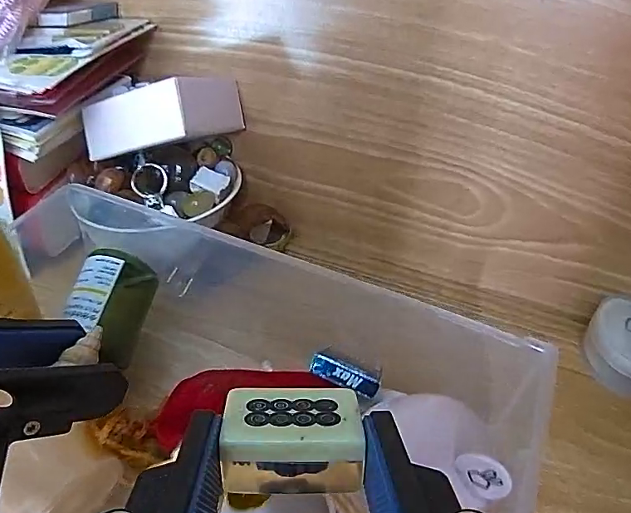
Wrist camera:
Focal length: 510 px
Q1. Can you measure pixel 372,444 to pixel 528,431 in metres?
A1. The distance from pixel 372,444 to pixel 528,431 is 0.091 m.

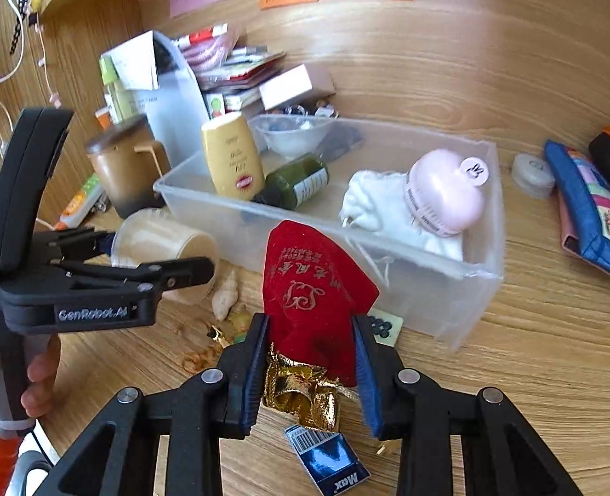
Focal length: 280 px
Q2. Can you measure pixel 357,423 to pixel 427,220 in metres?
A2. The distance from pixel 357,423 to pixel 427,220 is 0.135 m.

